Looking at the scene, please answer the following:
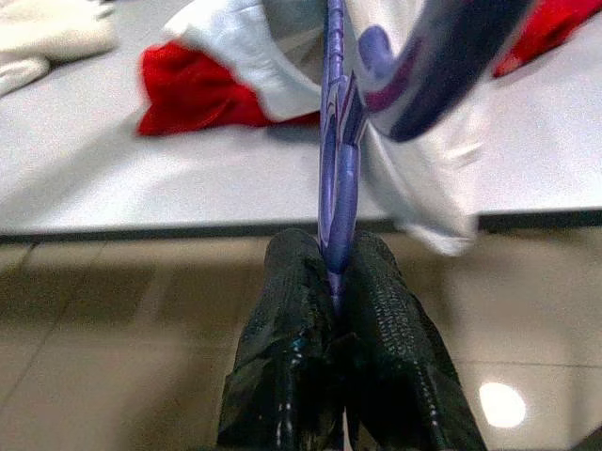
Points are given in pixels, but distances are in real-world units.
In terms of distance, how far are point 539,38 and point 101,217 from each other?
1.249 feet

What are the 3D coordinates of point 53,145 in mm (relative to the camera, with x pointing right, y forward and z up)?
(-243, 372, 75)

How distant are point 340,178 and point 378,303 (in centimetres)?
2.8

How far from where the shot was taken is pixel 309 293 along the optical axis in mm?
66

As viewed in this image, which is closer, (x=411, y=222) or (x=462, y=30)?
(x=462, y=30)

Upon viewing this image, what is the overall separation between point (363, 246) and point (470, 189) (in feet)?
0.602

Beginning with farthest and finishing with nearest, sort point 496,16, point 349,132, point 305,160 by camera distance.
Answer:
point 305,160, point 349,132, point 496,16

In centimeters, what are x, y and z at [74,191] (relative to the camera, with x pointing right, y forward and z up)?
(-18.4, 30.9, 2.5)

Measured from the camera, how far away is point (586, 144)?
0.831 ft

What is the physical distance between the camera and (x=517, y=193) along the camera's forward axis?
231 mm

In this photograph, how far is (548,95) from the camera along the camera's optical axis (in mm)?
298

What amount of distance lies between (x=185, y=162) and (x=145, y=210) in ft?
0.192

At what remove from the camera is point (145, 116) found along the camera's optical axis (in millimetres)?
364

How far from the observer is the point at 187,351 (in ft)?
3.131

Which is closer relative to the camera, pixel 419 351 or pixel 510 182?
pixel 419 351

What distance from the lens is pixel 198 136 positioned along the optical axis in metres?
0.341

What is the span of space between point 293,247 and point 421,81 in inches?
1.55

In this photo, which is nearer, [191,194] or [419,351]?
[419,351]

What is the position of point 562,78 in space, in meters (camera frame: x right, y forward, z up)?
(0.215, 0.314, 0.119)

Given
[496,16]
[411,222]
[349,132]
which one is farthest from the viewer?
[411,222]

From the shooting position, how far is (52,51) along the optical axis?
0.528 metres

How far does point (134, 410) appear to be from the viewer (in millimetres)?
881

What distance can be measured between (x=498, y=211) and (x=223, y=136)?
22.5 cm
